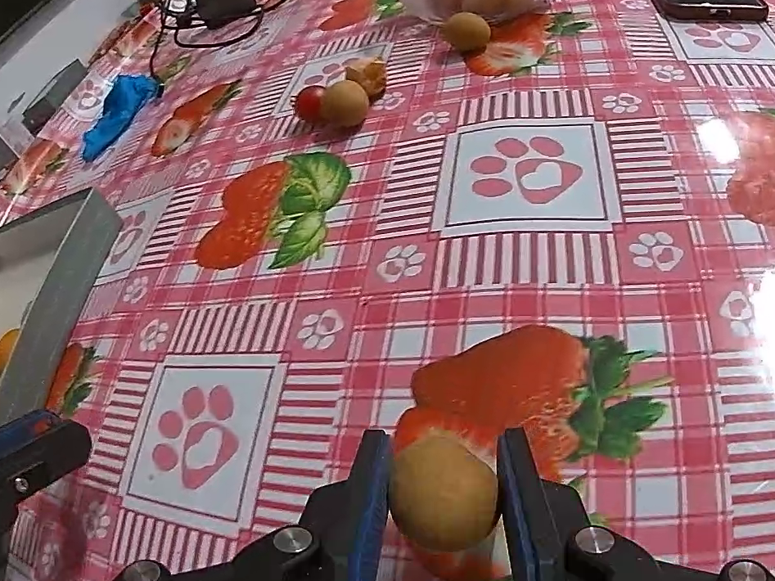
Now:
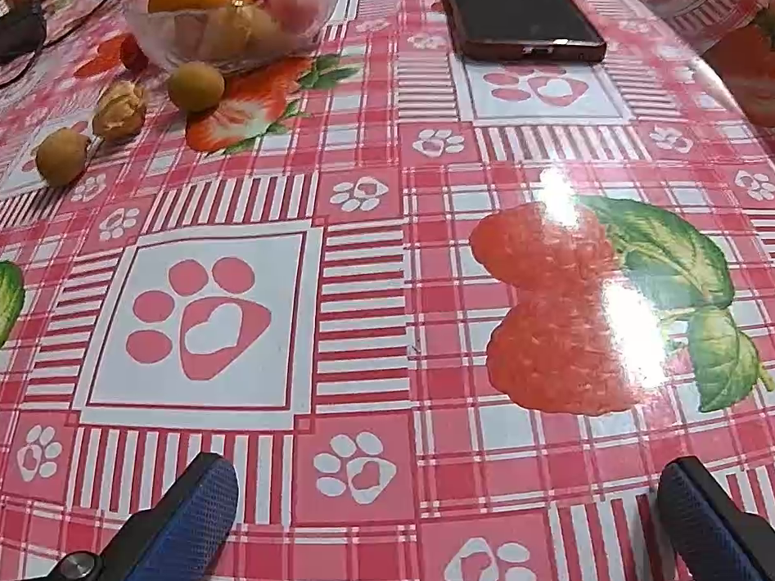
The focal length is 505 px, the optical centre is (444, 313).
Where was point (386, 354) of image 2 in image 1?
[664, 191]
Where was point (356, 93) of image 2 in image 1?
[596, 39]
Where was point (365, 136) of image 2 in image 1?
[613, 67]
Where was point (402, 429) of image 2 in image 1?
[683, 230]
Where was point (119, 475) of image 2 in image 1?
[482, 263]
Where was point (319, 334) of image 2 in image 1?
[618, 179]
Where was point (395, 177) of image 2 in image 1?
[644, 94]
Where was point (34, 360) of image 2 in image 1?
[380, 207]
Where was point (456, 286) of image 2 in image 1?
[700, 156]
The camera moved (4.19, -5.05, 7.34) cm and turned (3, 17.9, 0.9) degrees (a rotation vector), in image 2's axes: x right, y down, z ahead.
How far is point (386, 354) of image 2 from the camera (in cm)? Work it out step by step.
Match in image 1: (664, 191)
Lens distortion: too large to triangulate
Depth ≈ 13.2 cm
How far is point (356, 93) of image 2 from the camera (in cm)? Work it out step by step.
Match in image 1: (596, 39)
Lens distortion: too large to triangulate
Depth ≈ 20.6 cm
